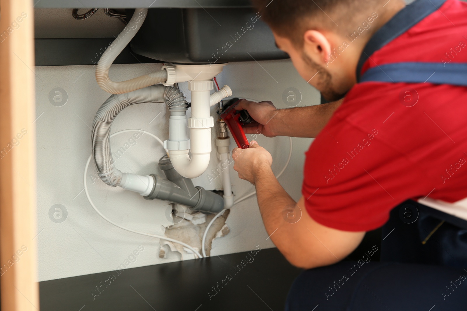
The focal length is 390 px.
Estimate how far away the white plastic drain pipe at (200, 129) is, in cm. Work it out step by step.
Edges: (212, 80), (181, 175)
Real size ≈ 22.4 cm
Apparent size = √((212 - 181)² + (175 - 80)²) = 100 px
Depth = focal length × real size / apparent size = 390 × 22.4 / 100 = 87.4 cm
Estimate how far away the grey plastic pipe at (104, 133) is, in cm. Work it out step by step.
Edges: (116, 94), (116, 186)
Real size ≈ 21.6 cm
Apparent size = 186 - 94 = 92 px
Depth = focal length × real size / apparent size = 390 × 21.6 / 92 = 91.6 cm
